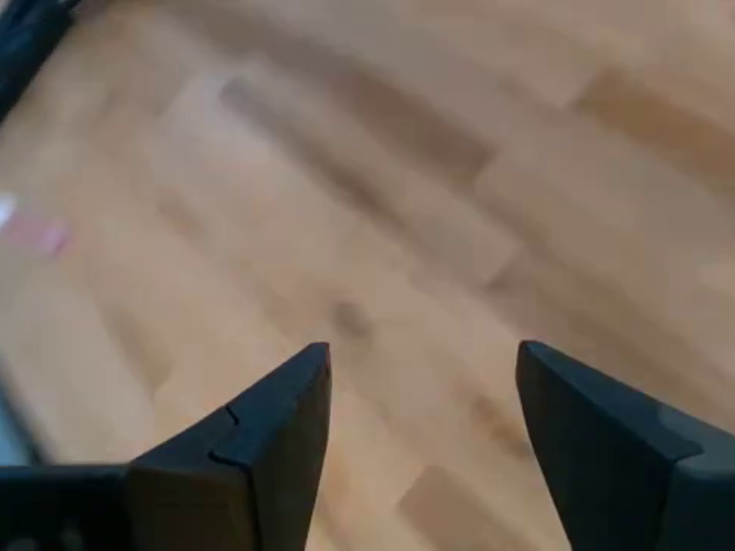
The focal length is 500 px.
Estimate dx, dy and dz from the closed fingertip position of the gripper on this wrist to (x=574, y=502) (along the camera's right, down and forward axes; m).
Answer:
(0.020, 0.019, -0.028)

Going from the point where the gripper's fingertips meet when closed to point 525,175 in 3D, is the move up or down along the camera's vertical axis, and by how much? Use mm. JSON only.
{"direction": "up", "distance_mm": 82}

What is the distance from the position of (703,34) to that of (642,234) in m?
0.129

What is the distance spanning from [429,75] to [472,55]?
0.032 meters

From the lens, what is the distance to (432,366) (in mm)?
311

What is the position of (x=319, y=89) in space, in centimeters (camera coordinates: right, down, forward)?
(-3.6, -14.2, 38.1)

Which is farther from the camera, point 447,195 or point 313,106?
point 313,106

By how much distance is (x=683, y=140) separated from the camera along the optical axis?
283 mm

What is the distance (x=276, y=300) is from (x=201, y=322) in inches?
2.60

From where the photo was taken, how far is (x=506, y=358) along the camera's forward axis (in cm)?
29.6

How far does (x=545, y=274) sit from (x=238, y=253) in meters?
0.222

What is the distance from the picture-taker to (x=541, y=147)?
0.312m

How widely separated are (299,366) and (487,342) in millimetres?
229

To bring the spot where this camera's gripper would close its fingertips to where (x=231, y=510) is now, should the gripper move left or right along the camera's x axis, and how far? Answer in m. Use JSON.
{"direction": "left", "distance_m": 0.029}

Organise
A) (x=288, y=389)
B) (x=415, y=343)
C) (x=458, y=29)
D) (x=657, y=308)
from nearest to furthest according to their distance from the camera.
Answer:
1. (x=288, y=389)
2. (x=657, y=308)
3. (x=415, y=343)
4. (x=458, y=29)

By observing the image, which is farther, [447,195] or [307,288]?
[307,288]

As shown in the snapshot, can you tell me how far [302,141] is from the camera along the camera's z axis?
37.8 centimetres

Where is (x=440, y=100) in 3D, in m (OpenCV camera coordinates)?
(0.051, -0.122, 0.342)

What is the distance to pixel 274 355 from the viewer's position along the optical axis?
35.2cm

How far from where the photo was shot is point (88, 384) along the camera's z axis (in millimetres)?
409

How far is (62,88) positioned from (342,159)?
0.323 metres

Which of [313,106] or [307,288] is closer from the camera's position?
[307,288]

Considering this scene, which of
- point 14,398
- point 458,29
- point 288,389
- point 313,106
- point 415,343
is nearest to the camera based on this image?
point 288,389

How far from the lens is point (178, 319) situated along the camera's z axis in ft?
1.276

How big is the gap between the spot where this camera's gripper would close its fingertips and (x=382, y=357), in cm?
21.8

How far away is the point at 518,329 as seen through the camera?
29.7 cm

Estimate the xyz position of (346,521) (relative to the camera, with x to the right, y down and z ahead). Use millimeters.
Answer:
(-13, 155, 313)
